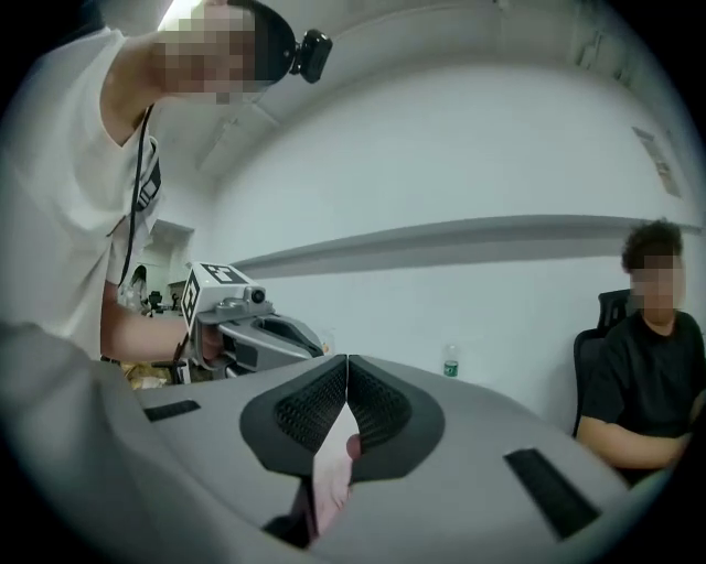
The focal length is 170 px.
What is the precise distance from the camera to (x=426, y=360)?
73.5cm

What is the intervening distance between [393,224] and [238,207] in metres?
1.708

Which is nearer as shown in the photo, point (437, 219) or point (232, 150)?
point (437, 219)

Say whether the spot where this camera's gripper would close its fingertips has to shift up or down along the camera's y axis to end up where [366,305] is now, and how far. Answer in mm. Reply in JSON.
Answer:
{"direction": "down", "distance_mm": 103}

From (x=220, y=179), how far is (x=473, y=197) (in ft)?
11.054

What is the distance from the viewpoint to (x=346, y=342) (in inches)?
37.46

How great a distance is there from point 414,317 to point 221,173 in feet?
10.758

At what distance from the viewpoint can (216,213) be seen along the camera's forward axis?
74.81 inches

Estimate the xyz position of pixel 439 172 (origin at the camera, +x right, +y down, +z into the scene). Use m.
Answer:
(0.406, -0.486, 0.642)

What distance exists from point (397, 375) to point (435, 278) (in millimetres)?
781

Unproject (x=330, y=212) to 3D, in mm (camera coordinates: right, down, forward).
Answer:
(-120, -375, 910)

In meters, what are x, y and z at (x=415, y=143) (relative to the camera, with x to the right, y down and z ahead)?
(0.335, -0.704, 0.706)

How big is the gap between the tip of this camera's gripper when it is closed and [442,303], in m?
0.767

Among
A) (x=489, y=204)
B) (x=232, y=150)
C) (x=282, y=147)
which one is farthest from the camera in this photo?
(x=232, y=150)

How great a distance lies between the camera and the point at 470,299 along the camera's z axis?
671 mm

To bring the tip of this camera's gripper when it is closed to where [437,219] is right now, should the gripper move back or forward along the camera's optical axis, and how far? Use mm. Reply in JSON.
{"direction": "forward", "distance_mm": 529}

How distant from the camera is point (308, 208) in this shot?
100.2 centimetres

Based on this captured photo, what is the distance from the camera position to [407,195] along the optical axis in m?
0.707

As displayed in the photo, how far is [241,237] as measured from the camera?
1.410 metres

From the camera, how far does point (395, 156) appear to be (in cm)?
75.3

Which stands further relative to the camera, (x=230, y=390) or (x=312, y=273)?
(x=312, y=273)

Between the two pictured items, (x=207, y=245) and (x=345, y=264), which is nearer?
(x=345, y=264)

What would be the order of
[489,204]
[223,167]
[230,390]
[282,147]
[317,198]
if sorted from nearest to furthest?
[230,390] < [489,204] < [317,198] < [282,147] < [223,167]

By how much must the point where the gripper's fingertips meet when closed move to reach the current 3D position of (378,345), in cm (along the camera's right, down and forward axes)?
(15.5, 31.4, 75.3)

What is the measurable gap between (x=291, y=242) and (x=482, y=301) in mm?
1110

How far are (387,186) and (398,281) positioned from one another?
0.484 metres

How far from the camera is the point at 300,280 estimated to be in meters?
1.168
